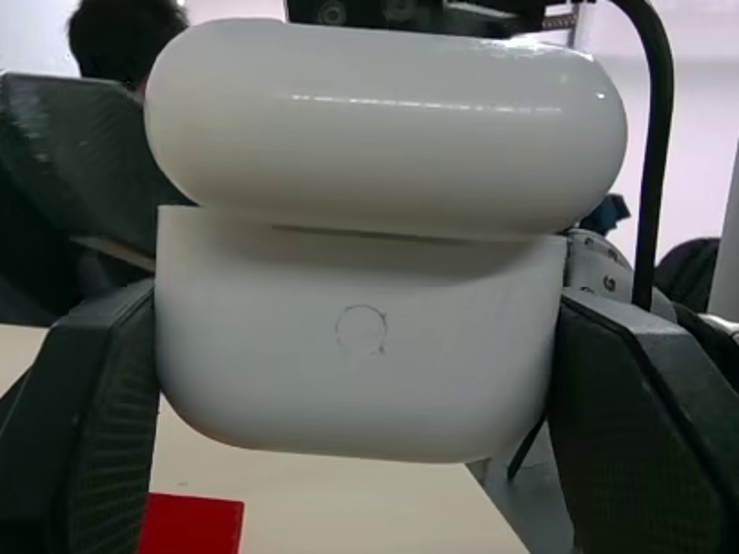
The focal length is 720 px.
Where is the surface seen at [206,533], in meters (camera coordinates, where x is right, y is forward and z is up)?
(-0.065, 0.279, -0.101)

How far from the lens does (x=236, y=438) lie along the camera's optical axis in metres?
0.09

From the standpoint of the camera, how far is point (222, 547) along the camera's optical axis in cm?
28.1

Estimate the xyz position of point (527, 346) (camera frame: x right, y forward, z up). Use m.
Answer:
(0.019, 0.088, -0.008)

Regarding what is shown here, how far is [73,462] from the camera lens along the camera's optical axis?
0.199ft

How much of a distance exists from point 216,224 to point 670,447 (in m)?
0.05

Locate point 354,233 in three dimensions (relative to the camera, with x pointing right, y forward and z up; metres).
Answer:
(-0.002, 0.085, 0.005)

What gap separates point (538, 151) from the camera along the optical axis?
7.6 cm

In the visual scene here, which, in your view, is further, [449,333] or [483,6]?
[483,6]

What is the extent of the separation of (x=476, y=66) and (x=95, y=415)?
0.172 feet

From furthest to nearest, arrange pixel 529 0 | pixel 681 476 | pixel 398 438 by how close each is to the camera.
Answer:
pixel 529 0, pixel 398 438, pixel 681 476

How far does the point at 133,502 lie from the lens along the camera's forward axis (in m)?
0.08

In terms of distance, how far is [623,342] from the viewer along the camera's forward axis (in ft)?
0.26

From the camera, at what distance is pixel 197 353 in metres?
0.09

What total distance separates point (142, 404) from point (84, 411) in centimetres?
1.8

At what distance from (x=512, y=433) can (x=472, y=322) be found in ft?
0.05

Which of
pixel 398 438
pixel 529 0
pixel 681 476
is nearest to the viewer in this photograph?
pixel 681 476

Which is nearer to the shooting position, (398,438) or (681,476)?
(681,476)

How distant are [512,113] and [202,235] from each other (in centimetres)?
3.8

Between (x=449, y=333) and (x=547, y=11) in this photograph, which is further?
(x=547, y=11)

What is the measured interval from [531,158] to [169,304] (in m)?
0.04

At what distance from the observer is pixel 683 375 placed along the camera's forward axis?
2.85 inches

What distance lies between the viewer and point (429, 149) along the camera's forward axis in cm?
7.5
